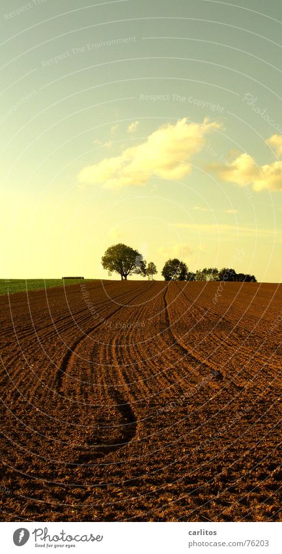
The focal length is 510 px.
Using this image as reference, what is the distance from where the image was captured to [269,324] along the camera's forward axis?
24531mm

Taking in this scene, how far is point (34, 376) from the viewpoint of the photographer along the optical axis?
1363 cm

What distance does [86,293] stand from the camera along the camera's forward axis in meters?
53.2

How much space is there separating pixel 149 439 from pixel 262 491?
2.56 meters

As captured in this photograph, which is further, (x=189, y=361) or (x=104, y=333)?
(x=104, y=333)

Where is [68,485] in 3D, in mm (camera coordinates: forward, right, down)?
(7410, -1058, 3051)

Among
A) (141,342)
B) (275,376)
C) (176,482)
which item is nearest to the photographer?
(176,482)

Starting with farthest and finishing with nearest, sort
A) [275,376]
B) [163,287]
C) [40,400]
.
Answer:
[163,287] > [275,376] > [40,400]

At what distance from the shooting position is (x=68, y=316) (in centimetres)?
2850

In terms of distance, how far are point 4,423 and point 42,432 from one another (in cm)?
103

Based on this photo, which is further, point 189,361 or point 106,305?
point 106,305

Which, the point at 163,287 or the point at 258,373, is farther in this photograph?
the point at 163,287

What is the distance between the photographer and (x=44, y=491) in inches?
286

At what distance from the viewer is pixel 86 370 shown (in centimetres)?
1440

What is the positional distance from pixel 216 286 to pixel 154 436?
68.0 metres

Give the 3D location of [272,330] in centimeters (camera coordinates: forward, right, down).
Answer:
(2217, 576, 234)

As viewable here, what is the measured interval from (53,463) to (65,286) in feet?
212

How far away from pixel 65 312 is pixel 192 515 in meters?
24.9

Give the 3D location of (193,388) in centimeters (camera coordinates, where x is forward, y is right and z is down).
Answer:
(1252, 129, 275)

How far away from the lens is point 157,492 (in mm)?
7055

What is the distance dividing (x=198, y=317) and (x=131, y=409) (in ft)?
54.9

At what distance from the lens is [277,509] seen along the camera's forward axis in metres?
6.58

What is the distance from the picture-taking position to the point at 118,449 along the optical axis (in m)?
8.80
